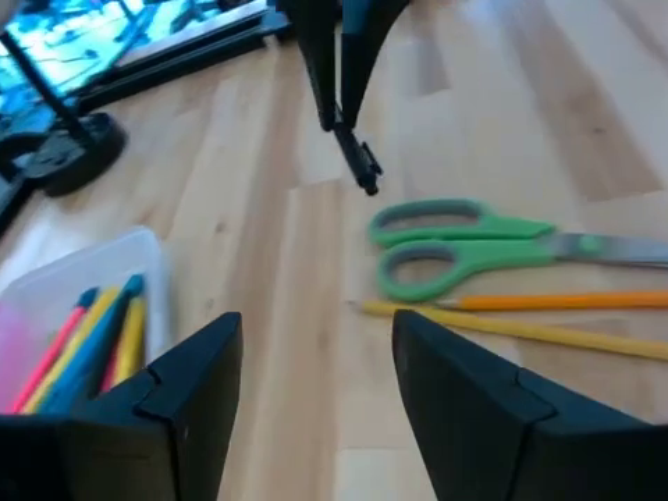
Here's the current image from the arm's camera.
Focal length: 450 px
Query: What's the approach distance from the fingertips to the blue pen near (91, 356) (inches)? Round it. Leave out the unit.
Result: 6
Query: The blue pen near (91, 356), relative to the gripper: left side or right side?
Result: left
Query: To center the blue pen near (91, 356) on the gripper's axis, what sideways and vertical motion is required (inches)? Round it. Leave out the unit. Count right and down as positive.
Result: -5, 4
